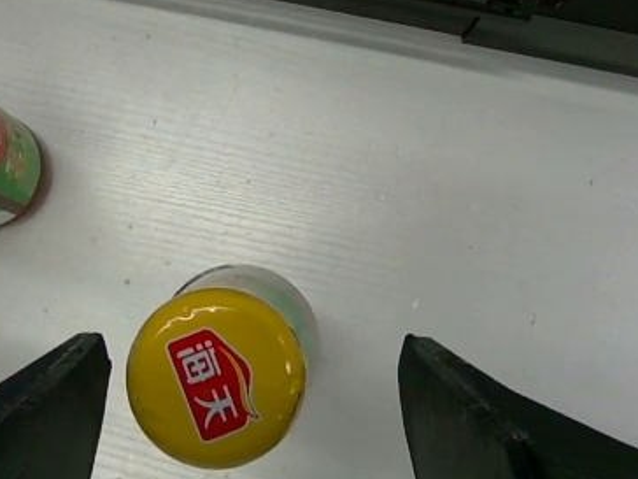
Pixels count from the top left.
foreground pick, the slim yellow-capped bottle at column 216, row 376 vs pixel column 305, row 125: the slim yellow-capped bottle at column 216, row 376
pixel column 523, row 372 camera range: 317 mm
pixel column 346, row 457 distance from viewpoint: 308 mm
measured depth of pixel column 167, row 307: 124 mm
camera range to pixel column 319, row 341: 311 mm
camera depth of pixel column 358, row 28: 325 mm
